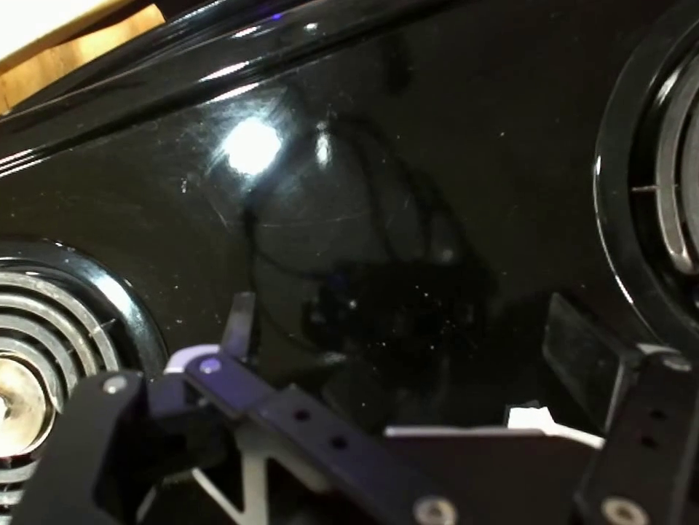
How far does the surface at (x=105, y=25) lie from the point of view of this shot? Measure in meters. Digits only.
0.418
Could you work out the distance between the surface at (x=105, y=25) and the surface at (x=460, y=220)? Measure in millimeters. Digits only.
335
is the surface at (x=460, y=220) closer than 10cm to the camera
No.
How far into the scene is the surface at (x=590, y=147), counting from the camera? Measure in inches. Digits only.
10.9
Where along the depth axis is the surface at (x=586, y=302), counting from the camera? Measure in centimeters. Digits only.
27.5
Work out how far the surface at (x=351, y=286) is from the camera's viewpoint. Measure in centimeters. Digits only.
28.0
